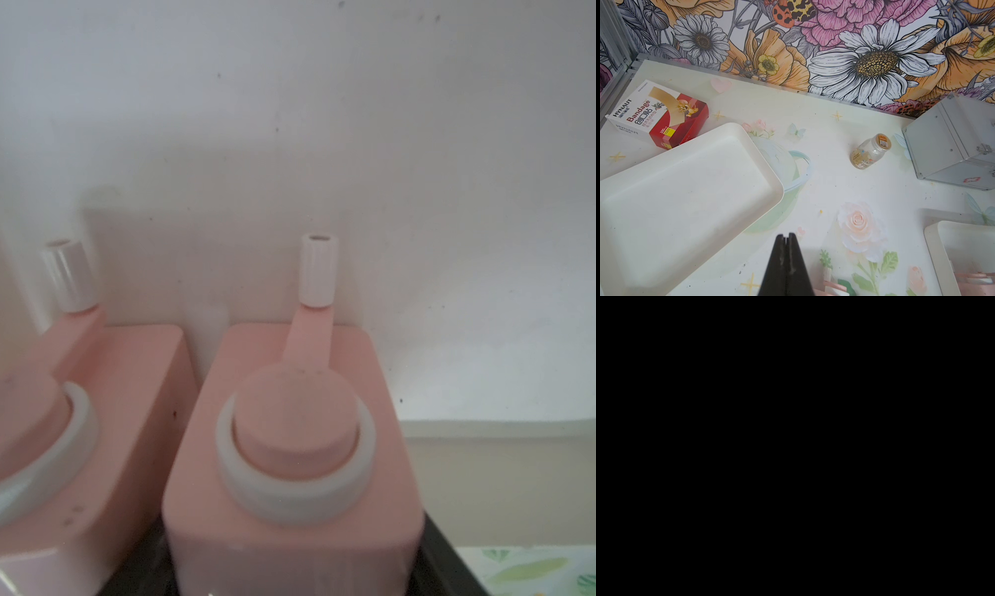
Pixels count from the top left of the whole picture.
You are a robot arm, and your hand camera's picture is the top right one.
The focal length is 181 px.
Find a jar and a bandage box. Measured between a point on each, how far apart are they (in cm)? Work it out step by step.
Jar: at (870, 152), depth ≈ 41.2 cm
Bandage box: at (660, 114), depth ≈ 34.5 cm
Offset in the image plane ≈ 43.6 cm
Depth offset = 41.2 − 34.5 = 6.7 cm
Distance = √(offset in the image plane² + depth offset²) = √(43.6² + 6.7²) = 44.1 cm
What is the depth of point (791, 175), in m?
0.407
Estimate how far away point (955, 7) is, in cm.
37.1
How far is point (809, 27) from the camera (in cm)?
42.0
